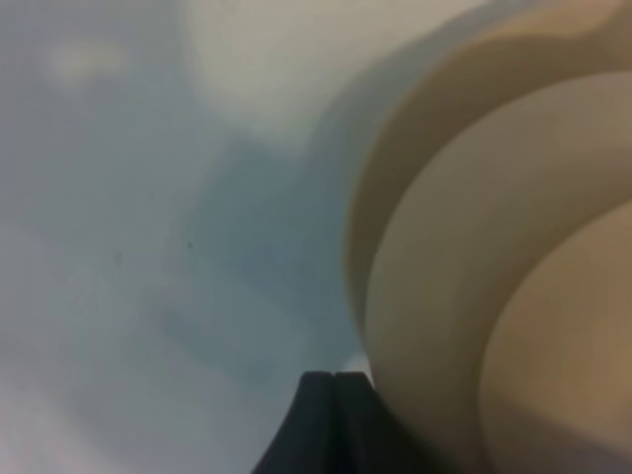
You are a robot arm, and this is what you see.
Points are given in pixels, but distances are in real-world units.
how far away is the point at (173, 251) from the point at (308, 121) -> 4.7 cm
What's the distance from my viewpoint to the point at (308, 121)? -> 13.6 cm
For this image, is the point at (208, 282) less than 20 cm away from the camera? (yes/no) -> Yes
What's the range from the camera to the point at (243, 385)? -> 15.7 cm
camera to the point at (248, 245) distance pls -> 14.6 cm
Distance between the point at (208, 282) and the point at (248, 245) please -> 1.5 cm
Estimate the distance that separates the point at (243, 385) and the point at (213, 160). -> 5.9 cm
